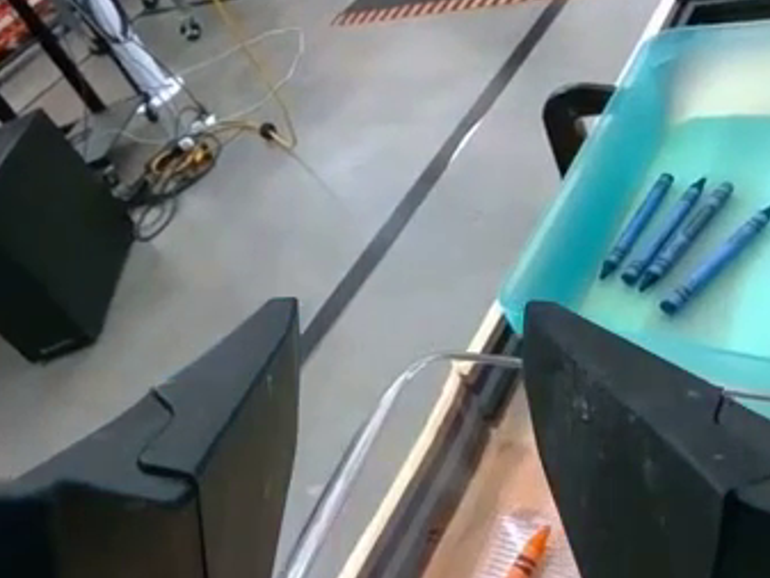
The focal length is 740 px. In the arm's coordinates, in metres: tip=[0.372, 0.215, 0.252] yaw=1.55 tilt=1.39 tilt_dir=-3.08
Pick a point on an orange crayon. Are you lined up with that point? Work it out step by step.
Orange crayon: pixel (531, 558)
Spot straight below the gripper: below the image
Offset right in the image ≈ -0.036 m
Offset up in the image ≈ 0.115 m
Image right, in the arm's axes = (cos(yaw), sin(yaw)) = (cos(1.55), sin(1.55)) = (0.021, 1.000)
Image up, in the arm's axes = (-sin(yaw), cos(yaw)) = (-1.000, 0.021)
Move = offset right × image right + offset up × image up = -0.036 × (0.021, 1.000) + 0.115 × (-1.000, 0.021) = (-0.116, -0.034) m
Target = tip + move = (0.372, 0.215) + (-0.116, -0.034) = (0.256, 0.181) m
Length of the move = √((-0.116)² + (-0.034)²) = 0.121 m
Lined up (within 0.02 m)? 0.121 ≥ 0.02, so no
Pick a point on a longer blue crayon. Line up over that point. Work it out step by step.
Longer blue crayon: pixel (638, 222)
Spot straight below the gripper: below the image
Offset right in the image ≈ 0.077 m
Offset up in the image ≈ 0.297 m
Image right, in the arm's axes = (cos(yaw), sin(yaw)) = (cos(1.55), sin(1.55)) = (0.021, 1.000)
Image up, in the arm's axes = (-sin(yaw), cos(yaw)) = (-1.000, 0.021)
Move = offset right × image right + offset up × image up = 0.077 × (0.021, 1.000) + 0.297 × (-1.000, 0.021) = (-0.295, 0.083) m
Target = tip + move = (0.372, 0.215) + (-0.295, 0.083) = (0.077, 0.298) m
Length of the move = √((-0.295)² + 0.083²) = 0.306 m
Already lined up (within 0.02 m)? 0.306 ≥ 0.02, so no
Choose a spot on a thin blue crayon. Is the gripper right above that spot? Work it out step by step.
Thin blue crayon: pixel (693, 193)
Spot straight below the gripper: below the image
Offset right in the image ≈ 0.113 m
Offset up in the image ≈ 0.303 m
Image right, in the arm's axes = (cos(yaw), sin(yaw)) = (cos(1.55), sin(1.55)) = (0.021, 1.000)
Image up, in the arm's axes = (-sin(yaw), cos(yaw)) = (-1.000, 0.021)
Move = offset right × image right + offset up × image up = 0.113 × (0.021, 1.000) + 0.303 × (-1.000, 0.021) = (-0.301, 0.119) m
Target = tip + move = (0.372, 0.215) + (-0.301, 0.119) = (0.071, 0.334) m
Length of the move = √((-0.301)² + 0.119²) = 0.324 m
Lined up (within 0.02 m)? 0.324 ≥ 0.02, so no
